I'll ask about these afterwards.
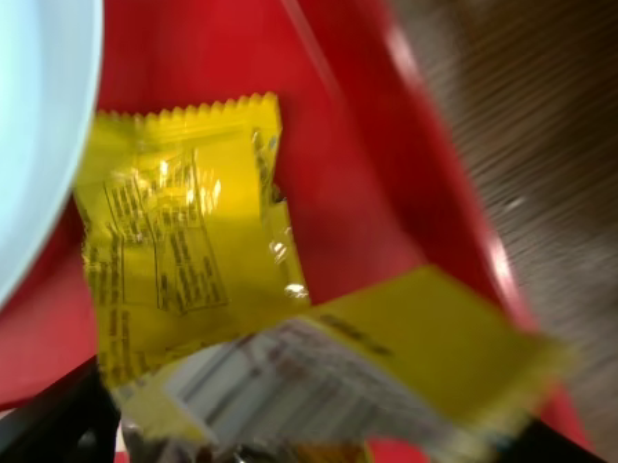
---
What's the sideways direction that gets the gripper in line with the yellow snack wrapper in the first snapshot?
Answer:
Left
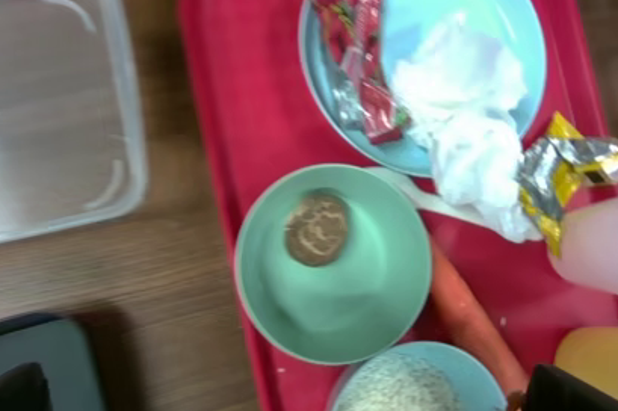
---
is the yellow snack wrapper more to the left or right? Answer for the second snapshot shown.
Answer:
Right
